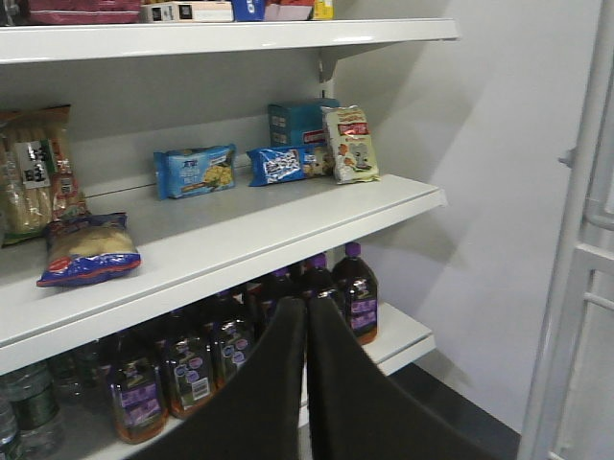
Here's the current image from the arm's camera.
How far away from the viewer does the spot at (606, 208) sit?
Roughly 532mm
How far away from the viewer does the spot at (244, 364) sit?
Roughly 85mm
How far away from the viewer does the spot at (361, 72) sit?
Roughly 1246mm
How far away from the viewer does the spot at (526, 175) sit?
Roughly 962mm
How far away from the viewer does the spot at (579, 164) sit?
Roughly 529mm
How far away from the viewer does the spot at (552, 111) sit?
Roughly 881mm
